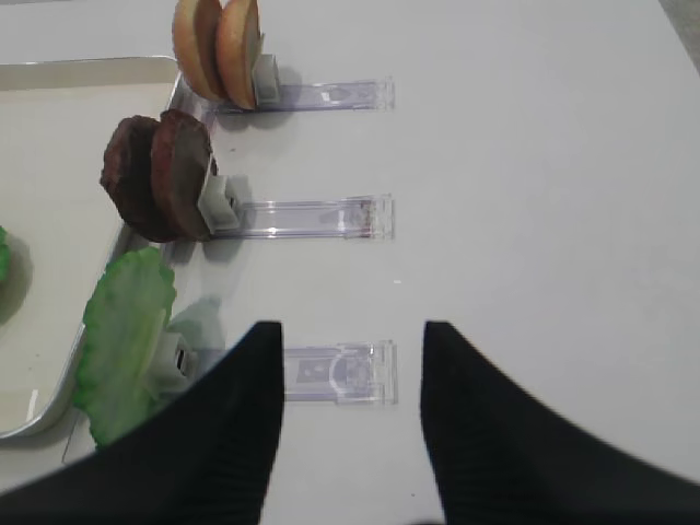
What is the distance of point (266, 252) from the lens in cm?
39.8

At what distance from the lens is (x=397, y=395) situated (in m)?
0.32

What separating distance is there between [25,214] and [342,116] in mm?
278

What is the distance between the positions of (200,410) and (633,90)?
497 mm

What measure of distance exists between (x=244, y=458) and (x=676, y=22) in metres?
0.61

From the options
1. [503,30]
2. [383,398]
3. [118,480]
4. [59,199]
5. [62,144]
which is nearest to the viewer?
[118,480]

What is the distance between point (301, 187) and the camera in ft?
1.42

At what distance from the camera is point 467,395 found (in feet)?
0.28

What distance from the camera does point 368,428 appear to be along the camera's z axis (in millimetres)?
314

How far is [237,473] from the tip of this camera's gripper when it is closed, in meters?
0.05

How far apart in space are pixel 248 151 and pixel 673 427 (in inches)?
14.40

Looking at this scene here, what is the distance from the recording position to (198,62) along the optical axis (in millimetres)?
433

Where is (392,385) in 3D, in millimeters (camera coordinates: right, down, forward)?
(24, 86, 328)

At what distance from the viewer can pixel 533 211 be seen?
0.40 metres

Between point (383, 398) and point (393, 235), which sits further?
point (393, 235)

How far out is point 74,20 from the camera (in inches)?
24.28

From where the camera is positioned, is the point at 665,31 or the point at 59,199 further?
the point at 665,31

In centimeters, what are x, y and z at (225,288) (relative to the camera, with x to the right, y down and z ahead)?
(-9.1, 3.1, 38.2)

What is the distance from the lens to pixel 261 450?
100 mm

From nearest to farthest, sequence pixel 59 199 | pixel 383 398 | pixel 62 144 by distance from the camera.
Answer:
pixel 383 398 < pixel 59 199 < pixel 62 144

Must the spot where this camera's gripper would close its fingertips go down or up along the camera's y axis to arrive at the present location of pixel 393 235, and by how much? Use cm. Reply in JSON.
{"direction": "up", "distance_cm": 3.2}

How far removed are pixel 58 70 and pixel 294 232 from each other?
0.32 m

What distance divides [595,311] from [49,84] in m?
0.54

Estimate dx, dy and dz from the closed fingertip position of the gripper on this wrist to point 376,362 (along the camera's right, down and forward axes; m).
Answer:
(0.015, 0.049, 0.216)

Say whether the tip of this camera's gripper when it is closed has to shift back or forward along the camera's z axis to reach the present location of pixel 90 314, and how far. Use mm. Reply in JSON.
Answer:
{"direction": "forward", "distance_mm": 130}

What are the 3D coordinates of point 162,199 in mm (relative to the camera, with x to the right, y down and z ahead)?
(-120, -29, 338)

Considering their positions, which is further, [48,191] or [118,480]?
[48,191]
